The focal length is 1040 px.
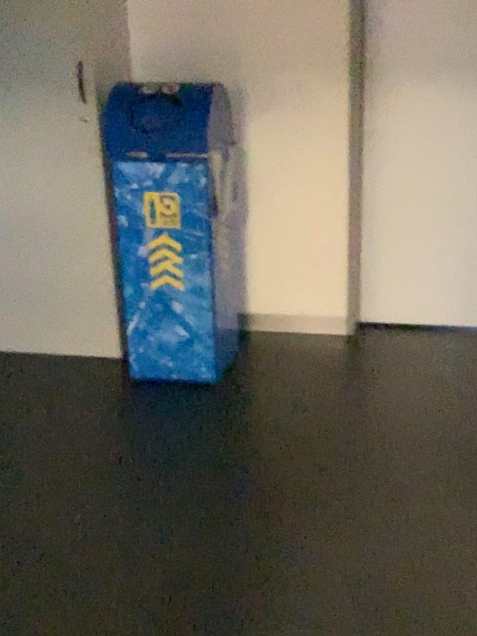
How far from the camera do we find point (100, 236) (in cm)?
421

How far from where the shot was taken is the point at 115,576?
2.75m

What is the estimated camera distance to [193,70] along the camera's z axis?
4.31 metres

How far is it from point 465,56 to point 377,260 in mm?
902

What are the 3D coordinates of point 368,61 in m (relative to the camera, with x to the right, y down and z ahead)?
(0.52, -1.03, 4.28)

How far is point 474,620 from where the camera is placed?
8.18 feet

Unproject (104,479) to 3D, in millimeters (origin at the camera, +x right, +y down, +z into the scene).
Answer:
(-423, 513, 3293)

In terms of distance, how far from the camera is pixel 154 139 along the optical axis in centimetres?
379

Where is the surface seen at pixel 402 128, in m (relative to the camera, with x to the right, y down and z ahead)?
(0.67, -0.77, 4.34)

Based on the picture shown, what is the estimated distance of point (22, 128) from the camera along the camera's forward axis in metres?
4.12

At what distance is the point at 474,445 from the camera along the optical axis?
342cm

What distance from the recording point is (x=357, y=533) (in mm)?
2916

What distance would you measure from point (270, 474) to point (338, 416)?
1.63 ft

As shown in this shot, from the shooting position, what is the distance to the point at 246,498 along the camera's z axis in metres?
3.14
